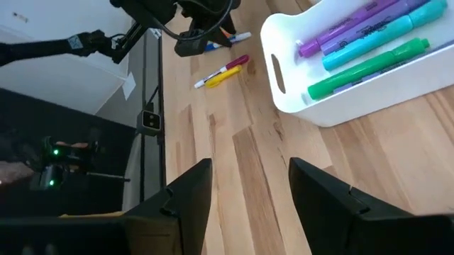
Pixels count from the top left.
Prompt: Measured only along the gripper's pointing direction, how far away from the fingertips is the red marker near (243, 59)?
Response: 0.319 m.

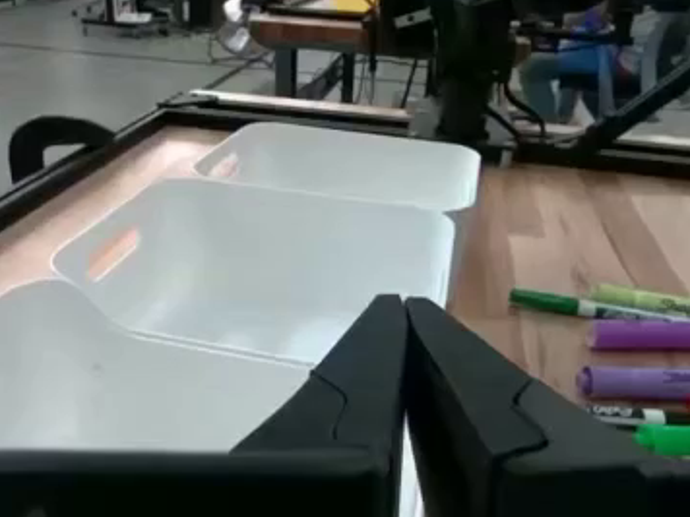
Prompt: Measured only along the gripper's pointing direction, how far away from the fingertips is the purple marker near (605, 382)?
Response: 0.204 m.

